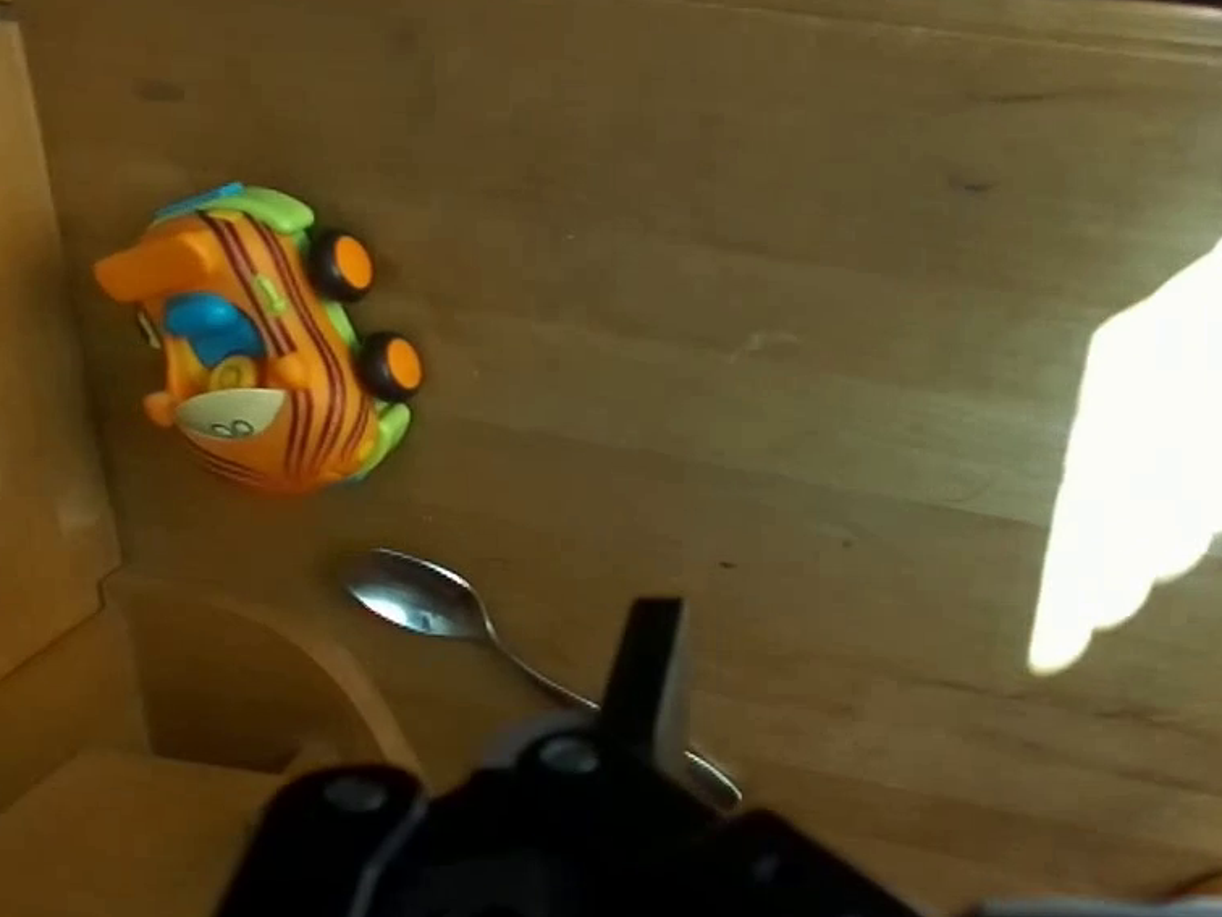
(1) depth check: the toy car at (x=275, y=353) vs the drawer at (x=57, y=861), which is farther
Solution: Looks like the toy car.
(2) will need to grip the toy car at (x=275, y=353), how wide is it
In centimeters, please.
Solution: Somewhere near 9.6cm.
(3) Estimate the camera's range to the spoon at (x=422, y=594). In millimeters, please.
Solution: Roughly 531mm from the viewpoint.
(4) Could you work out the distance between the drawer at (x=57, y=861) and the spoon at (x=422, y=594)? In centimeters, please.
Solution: 19.4cm or so.
